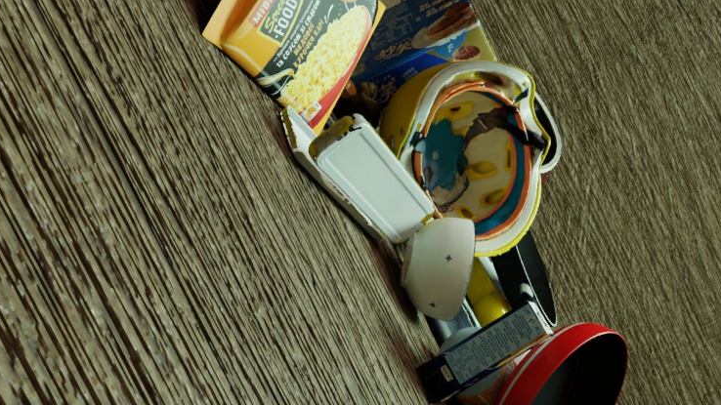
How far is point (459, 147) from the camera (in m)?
1.03
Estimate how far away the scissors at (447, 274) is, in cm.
112.9
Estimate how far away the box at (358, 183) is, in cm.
88.3
